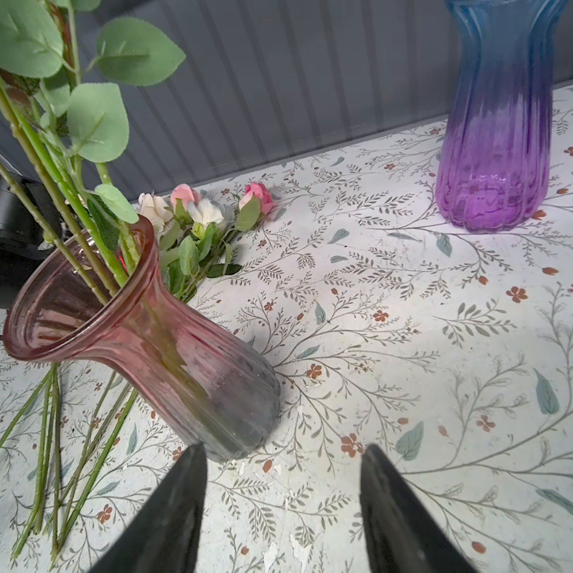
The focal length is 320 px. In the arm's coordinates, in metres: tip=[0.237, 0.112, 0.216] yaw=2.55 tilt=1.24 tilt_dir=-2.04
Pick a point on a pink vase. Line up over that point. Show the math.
Pink vase: at (199, 375)
Spot straight below the gripper: (375, 542)
Offset right in the image ~ -0.090 m
Offset up in the image ~ 0.083 m
Image right, in the arm's axes = (cos(yaw), sin(yaw)) = (cos(2.55), sin(2.55)) = (-0.830, 0.558)
Image up, in the arm's axes = (-sin(yaw), cos(yaw)) = (-0.558, -0.830)
Move = offset right * image right + offset up * image up = -0.090 * (-0.830, 0.558) + 0.083 * (-0.558, -0.830) = (0.028, -0.119) m
New position = tip + move = (0.237, 0.112) + (0.028, -0.119) = (0.265, -0.007) m
Distance to move = sqrt(0.028**2 + (-0.119)**2) = 0.122 m
Lined up already (within 0.02 m)? 0.122 >= 0.02, so no
